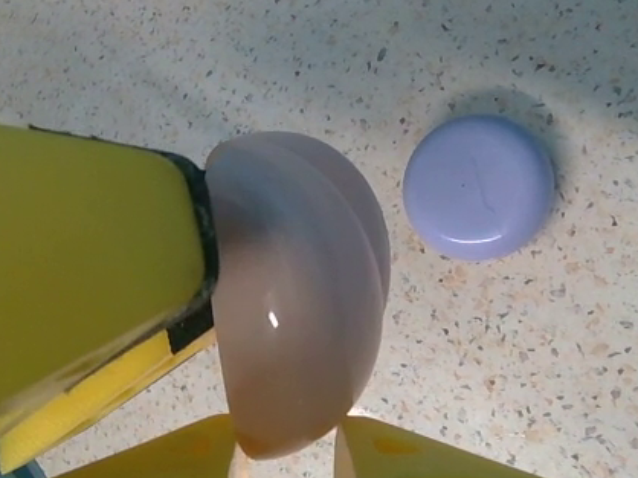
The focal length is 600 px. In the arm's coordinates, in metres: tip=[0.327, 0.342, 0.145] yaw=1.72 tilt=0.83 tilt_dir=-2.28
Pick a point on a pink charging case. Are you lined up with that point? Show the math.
Pink charging case: pixel (295, 293)
Where the gripper would land if lowered straight down: (521, 368)
Gap right in the picture ≈ 0.012 m (measured parallel to the ground, though from here the point appears left of the landing spot)
Gap up in the picture ≈ 0.024 m
Picture right, in the arm's axes = (cos(yaw), sin(yaw)) = (cos(1.72), sin(1.72)) = (-0.149, 0.989)
Picture up, in the arm's axes = (-sin(yaw), cos(yaw)) = (-0.989, -0.149)
Move = gap right × picture right + gap up × picture up = 0.012 × (-0.149, 0.989) + 0.024 × (-0.989, -0.149) = (-0.026, 0.008) m
Goal = tip + move = (0.327, 0.342) + (-0.026, 0.008) = (0.301, 0.350) m
Distance to move = √((-0.026)² + 0.008²) = 0.027 m
Lined up (within 0.02 m)? 0.027 ≥ 0.02, so no
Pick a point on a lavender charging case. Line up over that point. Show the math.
Lavender charging case: pixel (478, 187)
Where the gripper would land if lowered straight down: (521, 368)
Gap right in the picture ≈ -0.003 m
Gap up in the picture ≈ 0.059 m
Picture right, in the arm's axes = (cos(yaw), sin(yaw)) = (cos(1.72), sin(1.72)) = (-0.149, 0.989)
Picture up, in the arm's axes = (-sin(yaw), cos(yaw)) = (-0.989, -0.149)
Move = gap right × picture right + gap up × picture up = -0.003 × (-0.149, 0.989) + 0.059 × (-0.989, -0.149) = (-0.058, -0.012) m
Goal = tip + move = (0.327, 0.342) + (-0.058, -0.012) = (0.269, 0.330) m
Distance to move = √((-0.058)² + (-0.012)²) = 0.059 m
Lined up already (within 0.02 m)? 0.059 ≥ 0.02, so no
